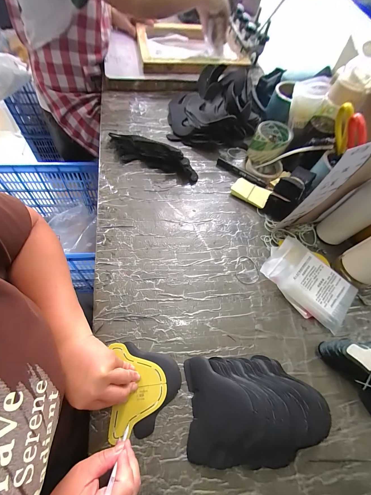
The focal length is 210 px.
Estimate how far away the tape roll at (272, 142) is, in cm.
53.2
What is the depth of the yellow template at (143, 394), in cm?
32.8
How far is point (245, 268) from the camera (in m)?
0.436
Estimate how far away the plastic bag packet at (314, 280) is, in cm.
40.8
